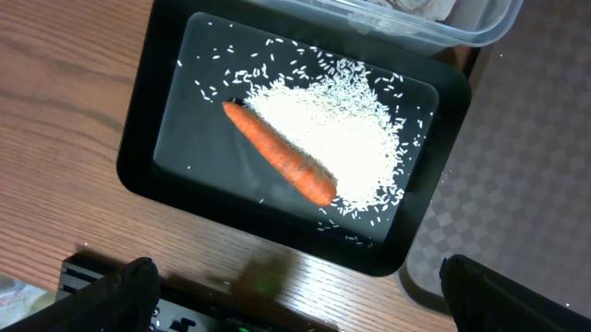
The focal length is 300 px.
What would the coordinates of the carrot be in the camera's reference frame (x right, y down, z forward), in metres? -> (-0.019, -0.001, 0.272)
